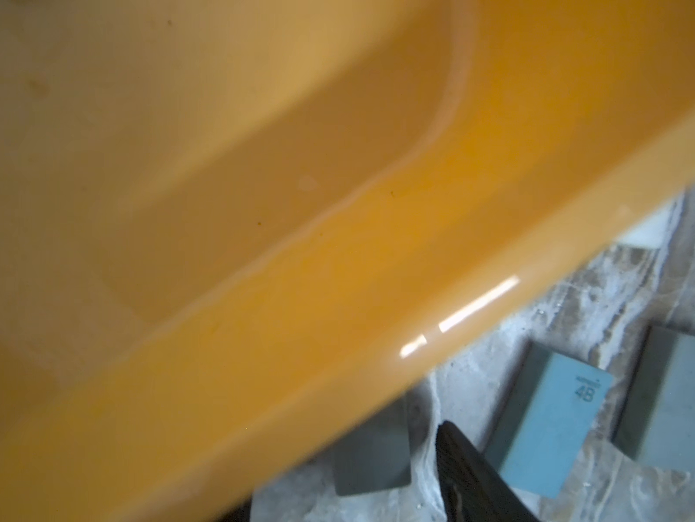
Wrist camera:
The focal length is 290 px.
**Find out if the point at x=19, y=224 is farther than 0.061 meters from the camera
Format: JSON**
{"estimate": true}

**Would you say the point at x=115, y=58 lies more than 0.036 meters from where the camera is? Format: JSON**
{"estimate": true}

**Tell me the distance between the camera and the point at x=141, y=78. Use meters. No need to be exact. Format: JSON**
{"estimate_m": 0.08}

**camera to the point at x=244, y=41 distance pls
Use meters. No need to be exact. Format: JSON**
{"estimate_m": 0.08}

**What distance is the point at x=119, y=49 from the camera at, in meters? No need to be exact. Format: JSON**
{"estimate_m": 0.08}

